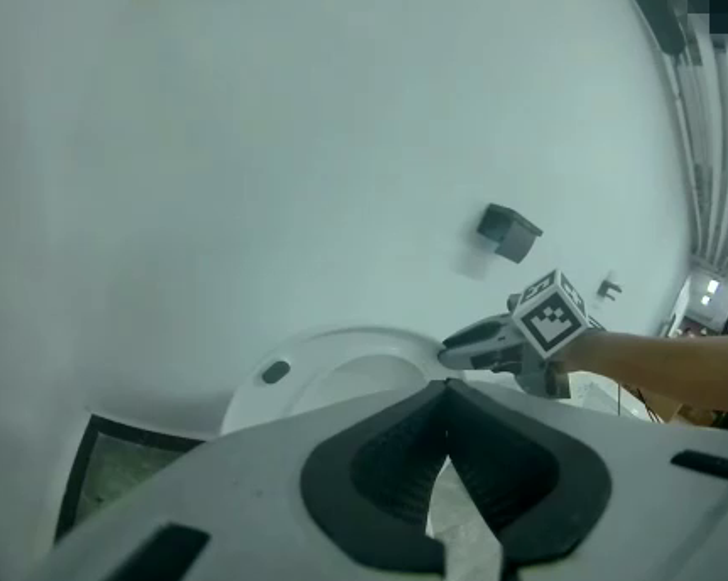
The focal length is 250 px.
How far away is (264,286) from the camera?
24.14 inches

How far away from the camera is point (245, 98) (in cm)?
42.6

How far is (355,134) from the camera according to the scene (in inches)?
19.79

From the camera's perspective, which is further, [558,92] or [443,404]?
[558,92]

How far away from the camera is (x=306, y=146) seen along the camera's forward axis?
0.496 meters

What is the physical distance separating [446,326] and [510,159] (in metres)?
0.580

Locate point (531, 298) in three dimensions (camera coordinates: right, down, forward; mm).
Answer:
(180, 13, 241)

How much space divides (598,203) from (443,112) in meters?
0.903

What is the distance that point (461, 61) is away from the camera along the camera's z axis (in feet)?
1.482

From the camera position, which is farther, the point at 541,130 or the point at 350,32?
the point at 541,130

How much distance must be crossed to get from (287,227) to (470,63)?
60.7 centimetres

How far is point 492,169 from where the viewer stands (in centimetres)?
60.8

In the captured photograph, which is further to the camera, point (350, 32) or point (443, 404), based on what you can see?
point (350, 32)

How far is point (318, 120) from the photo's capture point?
47.5 centimetres

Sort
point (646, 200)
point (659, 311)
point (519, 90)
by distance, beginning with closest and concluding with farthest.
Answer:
point (519, 90)
point (646, 200)
point (659, 311)

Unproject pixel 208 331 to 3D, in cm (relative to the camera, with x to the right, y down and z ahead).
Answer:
(-38.6, 10.6, 62.8)

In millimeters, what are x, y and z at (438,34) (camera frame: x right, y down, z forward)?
(135, -603, 413)

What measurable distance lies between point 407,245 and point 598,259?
112.7cm

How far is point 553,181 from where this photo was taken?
2.215ft

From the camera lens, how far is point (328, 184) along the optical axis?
0.544 m

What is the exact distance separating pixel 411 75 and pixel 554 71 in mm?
536

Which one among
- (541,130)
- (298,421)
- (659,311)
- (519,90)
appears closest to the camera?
(298,421)

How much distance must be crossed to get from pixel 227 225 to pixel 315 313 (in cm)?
29.2
